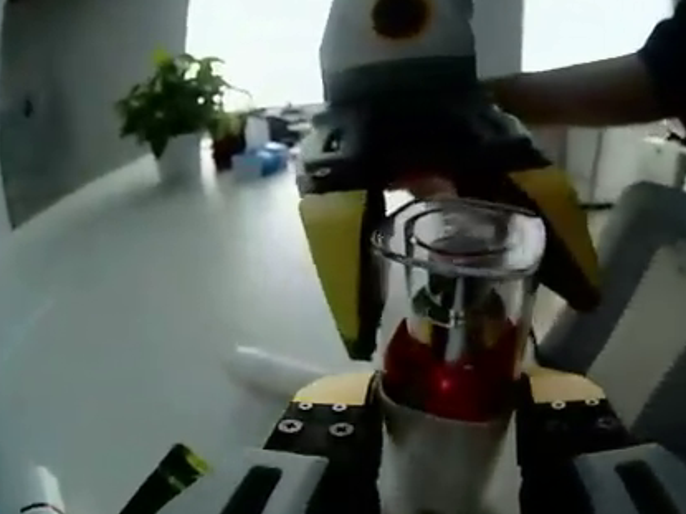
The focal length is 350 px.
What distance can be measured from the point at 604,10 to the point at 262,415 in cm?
312.6

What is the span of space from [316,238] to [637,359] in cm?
23.1

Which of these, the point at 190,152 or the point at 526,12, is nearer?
the point at 190,152

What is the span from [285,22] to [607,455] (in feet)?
7.911

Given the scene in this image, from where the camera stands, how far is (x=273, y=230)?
0.526 meters

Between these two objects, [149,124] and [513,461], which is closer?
[513,461]

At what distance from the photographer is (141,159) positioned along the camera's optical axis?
1.351 meters

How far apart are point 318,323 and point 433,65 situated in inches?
9.54

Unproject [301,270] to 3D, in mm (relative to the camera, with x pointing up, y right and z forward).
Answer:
(-16, -49, 411)

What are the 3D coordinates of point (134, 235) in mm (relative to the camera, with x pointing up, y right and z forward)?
(26, -383, 555)

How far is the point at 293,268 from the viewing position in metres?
0.416

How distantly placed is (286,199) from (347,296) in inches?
23.59

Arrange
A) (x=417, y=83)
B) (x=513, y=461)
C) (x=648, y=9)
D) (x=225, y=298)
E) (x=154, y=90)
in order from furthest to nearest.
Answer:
(x=648, y=9) > (x=154, y=90) > (x=225, y=298) > (x=513, y=461) > (x=417, y=83)

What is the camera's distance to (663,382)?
0.491ft

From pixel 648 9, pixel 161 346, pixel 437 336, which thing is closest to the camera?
pixel 437 336

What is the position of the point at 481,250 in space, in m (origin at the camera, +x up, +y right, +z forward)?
(0.001, 0.031, 0.074)

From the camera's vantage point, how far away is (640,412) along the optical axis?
15.7 cm

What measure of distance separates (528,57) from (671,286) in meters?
2.466

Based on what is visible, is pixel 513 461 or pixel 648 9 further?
pixel 648 9

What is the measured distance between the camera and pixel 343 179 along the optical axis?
4.50 inches

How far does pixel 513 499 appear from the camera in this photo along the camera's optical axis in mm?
146

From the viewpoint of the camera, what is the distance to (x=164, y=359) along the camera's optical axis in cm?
28.3

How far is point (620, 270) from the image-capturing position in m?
0.188
